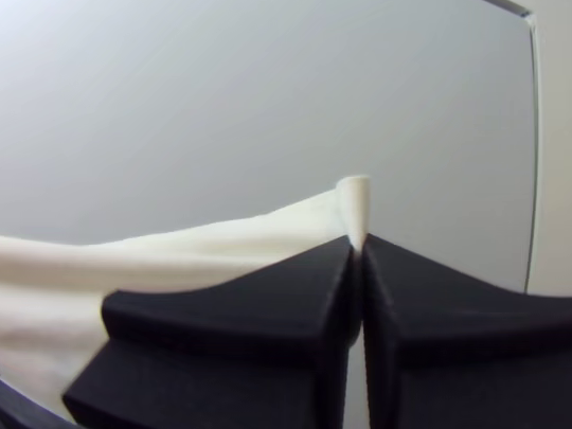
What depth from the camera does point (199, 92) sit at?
20.82 inches

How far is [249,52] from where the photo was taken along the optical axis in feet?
1.746

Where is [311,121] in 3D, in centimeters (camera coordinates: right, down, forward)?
(3.9, -14.4, 55.0)

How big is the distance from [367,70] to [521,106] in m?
0.341

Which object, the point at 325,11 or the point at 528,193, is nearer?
the point at 325,11

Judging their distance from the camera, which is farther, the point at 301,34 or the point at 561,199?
the point at 561,199

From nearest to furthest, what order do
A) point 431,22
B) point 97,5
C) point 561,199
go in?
point 97,5 < point 431,22 < point 561,199

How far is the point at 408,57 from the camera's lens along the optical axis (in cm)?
56.0

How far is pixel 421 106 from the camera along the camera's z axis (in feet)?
1.863

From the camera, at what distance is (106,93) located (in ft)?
1.664

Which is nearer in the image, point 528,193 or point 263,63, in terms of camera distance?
point 263,63

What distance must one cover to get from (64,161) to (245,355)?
589 millimetres

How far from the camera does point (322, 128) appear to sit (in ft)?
1.813

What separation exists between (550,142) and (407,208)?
386mm

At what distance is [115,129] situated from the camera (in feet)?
1.698

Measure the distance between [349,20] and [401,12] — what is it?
0.351 ft

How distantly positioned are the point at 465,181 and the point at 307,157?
0.285 meters

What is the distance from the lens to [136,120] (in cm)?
52.2

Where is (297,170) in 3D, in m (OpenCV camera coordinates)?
(0.017, -0.067, 0.549)

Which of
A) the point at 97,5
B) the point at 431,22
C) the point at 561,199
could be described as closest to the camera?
the point at 97,5

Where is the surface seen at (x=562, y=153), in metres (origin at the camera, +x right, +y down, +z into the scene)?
(0.602, -0.114, 0.622)

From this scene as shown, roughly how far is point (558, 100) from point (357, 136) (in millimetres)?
507

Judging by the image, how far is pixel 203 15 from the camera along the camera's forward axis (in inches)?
20.46
